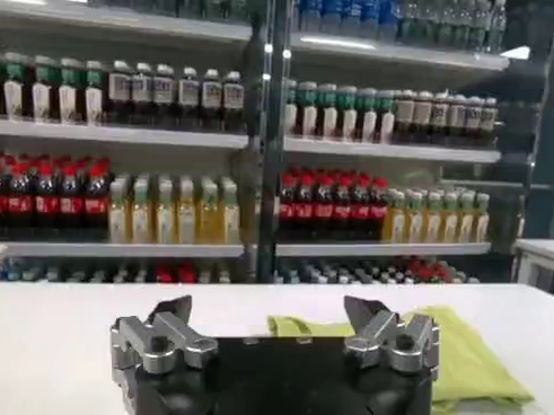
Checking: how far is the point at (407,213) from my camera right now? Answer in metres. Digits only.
1.41
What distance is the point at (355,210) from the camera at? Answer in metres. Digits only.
1.36
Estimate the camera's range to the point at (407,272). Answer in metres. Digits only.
1.54
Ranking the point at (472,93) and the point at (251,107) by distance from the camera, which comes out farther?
point at (472,93)
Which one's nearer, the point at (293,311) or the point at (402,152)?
point at (293,311)
